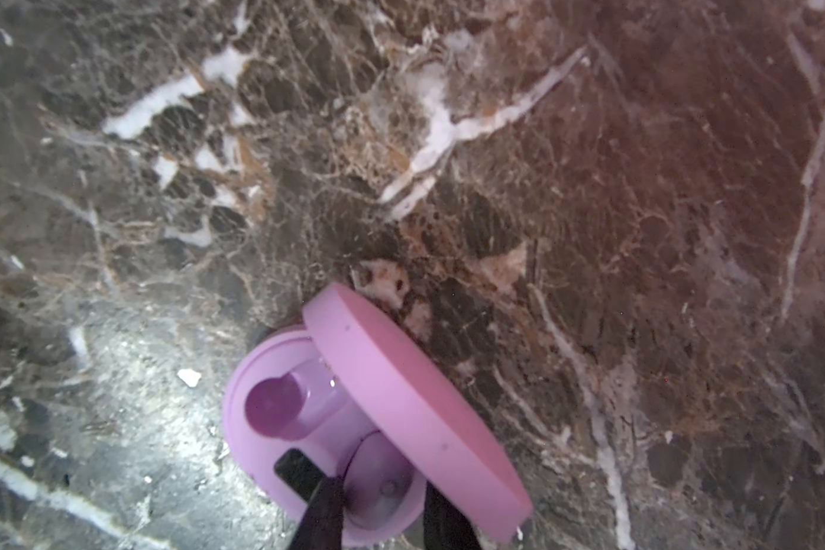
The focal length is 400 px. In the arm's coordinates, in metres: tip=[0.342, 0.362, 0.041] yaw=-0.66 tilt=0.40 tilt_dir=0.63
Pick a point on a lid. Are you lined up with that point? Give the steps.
Lid: at (394, 382)
Where the gripper would land: (374, 490)
Offset right in the image ≈ 0.000 m
Offset up in the image ≈ 0.036 m
Image right, in the arm's axes = (cos(yaw), sin(yaw)) = (cos(-0.66), sin(-0.66)) = (0.790, -0.613)
Image up, in the arm's axes = (-sin(yaw), cos(yaw)) = (0.613, 0.790)
Move = offset right × image right + offset up × image up = 0.000 × (0.790, -0.613) + 0.036 × (0.613, 0.790) = (0.022, 0.028) m
New position = tip + move = (0.342, 0.362) + (0.022, 0.028) = (0.364, 0.390) m
Length of the move = √(0.022² + 0.028²) = 0.036 m
Lined up (within 0.02 m)? 0.036 ≥ 0.02, so no
